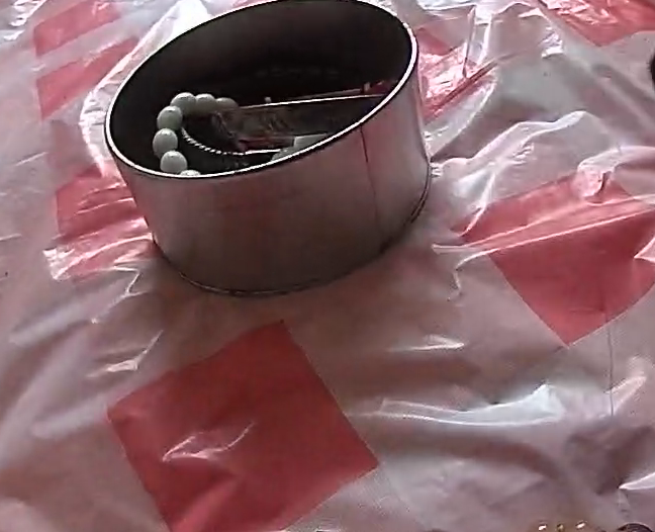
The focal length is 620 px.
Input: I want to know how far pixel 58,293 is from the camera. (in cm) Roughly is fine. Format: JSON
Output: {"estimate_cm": 19}
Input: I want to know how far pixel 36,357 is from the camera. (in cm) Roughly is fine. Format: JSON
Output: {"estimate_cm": 18}
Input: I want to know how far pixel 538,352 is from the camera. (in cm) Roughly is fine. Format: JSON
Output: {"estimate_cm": 15}
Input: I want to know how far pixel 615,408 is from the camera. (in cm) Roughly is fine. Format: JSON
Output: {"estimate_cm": 14}
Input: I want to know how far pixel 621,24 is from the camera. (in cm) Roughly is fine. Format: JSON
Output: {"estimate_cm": 25}
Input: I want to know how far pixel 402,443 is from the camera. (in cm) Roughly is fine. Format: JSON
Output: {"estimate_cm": 14}
